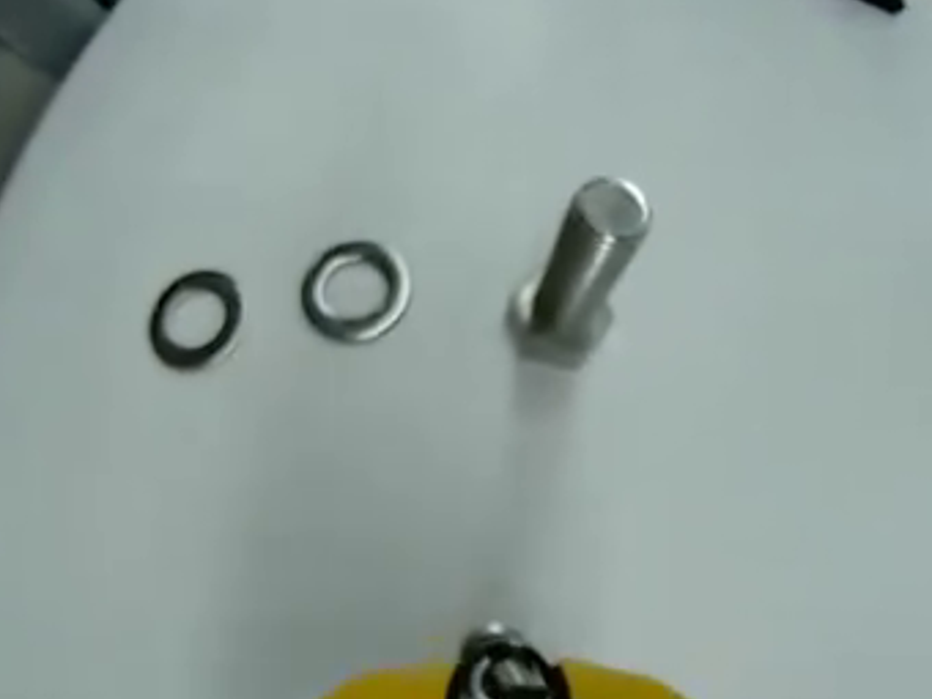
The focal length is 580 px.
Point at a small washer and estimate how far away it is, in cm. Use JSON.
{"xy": [360, 330], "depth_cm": 17.9}
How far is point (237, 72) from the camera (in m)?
0.21
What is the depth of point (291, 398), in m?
0.17
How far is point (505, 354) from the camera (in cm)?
18.2
